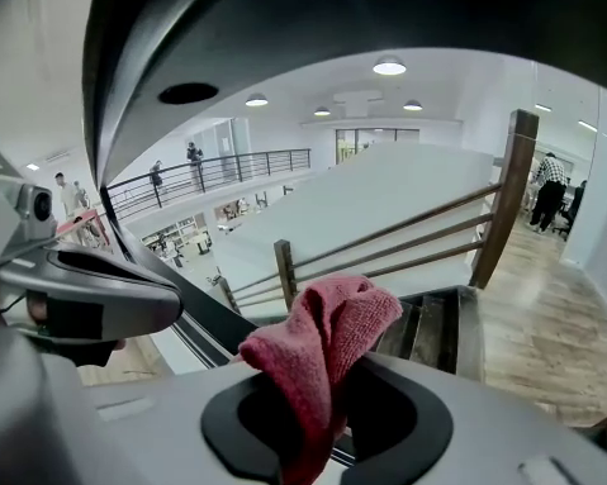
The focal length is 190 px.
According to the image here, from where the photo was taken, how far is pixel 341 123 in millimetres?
6079

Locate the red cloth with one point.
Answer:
(327,328)

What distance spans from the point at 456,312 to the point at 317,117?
7278 mm

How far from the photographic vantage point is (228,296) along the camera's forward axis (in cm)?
387.0

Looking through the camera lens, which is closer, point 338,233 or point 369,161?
point 369,161

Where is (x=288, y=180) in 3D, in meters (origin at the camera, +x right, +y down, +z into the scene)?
(-0.578, -2.255, 6.895)

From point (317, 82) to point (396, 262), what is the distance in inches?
222.66

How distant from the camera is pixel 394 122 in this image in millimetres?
5081

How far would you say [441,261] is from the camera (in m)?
1.162

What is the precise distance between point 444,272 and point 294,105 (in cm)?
688.3

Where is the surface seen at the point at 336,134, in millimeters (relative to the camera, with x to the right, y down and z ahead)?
(1140, -4102, 6718)

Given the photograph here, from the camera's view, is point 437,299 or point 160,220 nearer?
point 437,299

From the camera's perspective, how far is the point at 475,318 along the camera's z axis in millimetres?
786

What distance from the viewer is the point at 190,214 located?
14.672ft

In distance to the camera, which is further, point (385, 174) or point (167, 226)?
point (167, 226)

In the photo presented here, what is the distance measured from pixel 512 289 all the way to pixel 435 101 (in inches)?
211.32

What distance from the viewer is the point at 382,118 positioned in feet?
16.913

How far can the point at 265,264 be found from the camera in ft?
8.593
